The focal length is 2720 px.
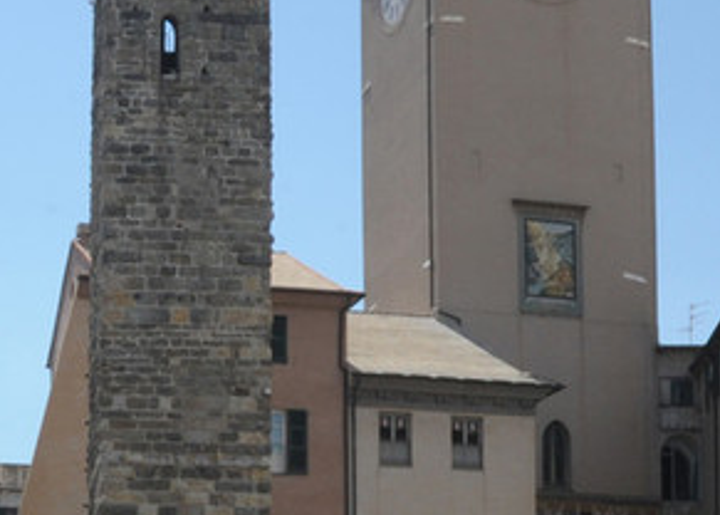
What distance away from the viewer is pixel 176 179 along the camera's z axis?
40925 millimetres

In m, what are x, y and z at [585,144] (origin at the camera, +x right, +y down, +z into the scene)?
(5.49, -2.74, 66.34)

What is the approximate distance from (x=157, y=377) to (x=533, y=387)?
59.8 feet

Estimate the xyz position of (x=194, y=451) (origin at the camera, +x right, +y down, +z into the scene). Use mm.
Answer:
(-2456, 2877, 40199)

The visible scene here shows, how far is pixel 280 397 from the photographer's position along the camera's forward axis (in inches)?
2185

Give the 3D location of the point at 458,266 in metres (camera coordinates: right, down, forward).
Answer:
(2.34, 0.21, 64.40)

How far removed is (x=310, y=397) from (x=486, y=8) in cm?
1448

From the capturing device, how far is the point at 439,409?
186 ft

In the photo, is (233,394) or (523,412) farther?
(523,412)

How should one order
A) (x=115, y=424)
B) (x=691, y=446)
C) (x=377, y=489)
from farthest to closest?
(x=691, y=446) > (x=377, y=489) > (x=115, y=424)

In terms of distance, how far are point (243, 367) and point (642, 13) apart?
2966 cm

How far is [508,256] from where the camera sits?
65.0 metres

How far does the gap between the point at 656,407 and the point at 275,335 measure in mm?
13469

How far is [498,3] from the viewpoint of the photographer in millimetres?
66483

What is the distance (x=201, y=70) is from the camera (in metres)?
41.3

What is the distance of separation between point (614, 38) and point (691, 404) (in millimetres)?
9234

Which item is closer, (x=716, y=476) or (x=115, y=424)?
(x=115, y=424)

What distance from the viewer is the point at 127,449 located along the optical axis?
40.0m

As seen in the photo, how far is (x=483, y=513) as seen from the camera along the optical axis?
2222 inches

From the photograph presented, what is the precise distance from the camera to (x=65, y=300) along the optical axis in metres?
61.7

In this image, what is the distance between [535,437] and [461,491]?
537 cm

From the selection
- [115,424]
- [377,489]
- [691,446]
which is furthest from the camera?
[691,446]

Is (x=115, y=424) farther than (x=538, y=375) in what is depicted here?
No
